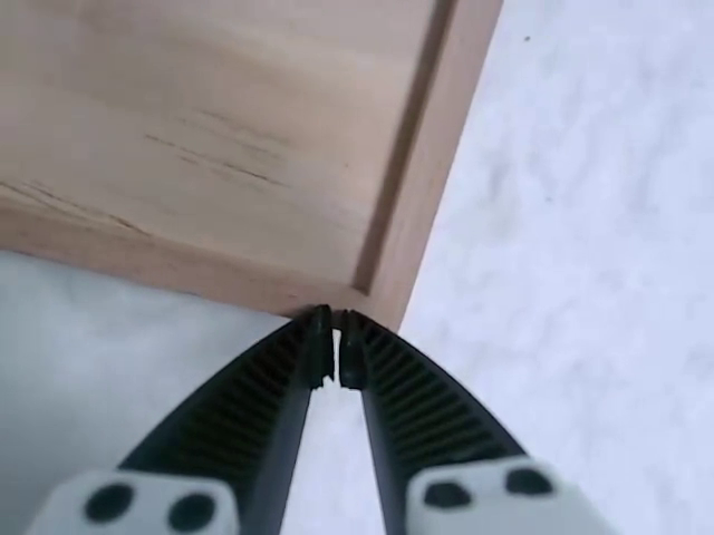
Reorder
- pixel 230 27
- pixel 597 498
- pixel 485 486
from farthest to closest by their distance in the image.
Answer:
pixel 597 498
pixel 230 27
pixel 485 486

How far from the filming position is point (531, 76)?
0.121m

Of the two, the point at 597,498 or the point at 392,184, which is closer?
the point at 392,184

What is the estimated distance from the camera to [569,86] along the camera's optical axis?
12.2cm

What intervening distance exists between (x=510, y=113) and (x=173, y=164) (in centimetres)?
8.2

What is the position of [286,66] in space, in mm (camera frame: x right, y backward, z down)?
(-19, -117, -47)

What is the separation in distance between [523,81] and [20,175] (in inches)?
4.75

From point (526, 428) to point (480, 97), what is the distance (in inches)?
3.46

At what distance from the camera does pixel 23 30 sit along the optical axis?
112 millimetres

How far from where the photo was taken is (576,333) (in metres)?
0.133

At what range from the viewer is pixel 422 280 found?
129 mm

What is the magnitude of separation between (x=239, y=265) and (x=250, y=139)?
0.100 feet

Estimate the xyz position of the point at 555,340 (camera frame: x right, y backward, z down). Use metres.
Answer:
(0.049, -0.133, 0.019)

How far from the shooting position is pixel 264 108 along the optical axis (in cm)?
11.8

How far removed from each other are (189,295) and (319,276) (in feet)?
0.110

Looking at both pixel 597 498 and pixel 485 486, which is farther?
pixel 597 498

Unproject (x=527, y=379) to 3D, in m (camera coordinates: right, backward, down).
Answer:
(0.042, -0.135, 0.030)

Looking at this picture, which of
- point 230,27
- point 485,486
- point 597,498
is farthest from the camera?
point 597,498

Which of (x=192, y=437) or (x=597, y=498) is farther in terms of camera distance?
(x=597, y=498)

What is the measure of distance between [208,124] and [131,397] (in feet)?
0.237

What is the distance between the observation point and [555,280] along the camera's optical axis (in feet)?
0.428

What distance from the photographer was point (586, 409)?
5.41 inches

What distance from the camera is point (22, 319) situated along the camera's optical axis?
126mm
